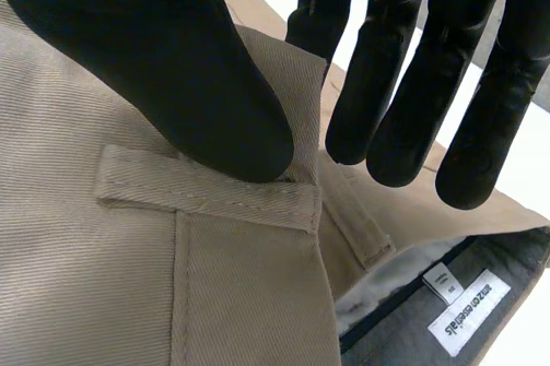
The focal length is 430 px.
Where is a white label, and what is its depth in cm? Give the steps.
Pixel: (453, 328)
Edge pixels: (458, 299), (481, 322)
Size in pixels = sqrt((481 - 458)^2 + (322 - 299)^2) = 33 px
True size: about 1.6 cm
Distance from the camera = focal length * true size / size in pixels = 430 * 1.6 / 33 = 20.8 cm
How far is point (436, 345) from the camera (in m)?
0.20
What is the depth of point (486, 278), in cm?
24.0
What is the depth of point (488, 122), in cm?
11.6
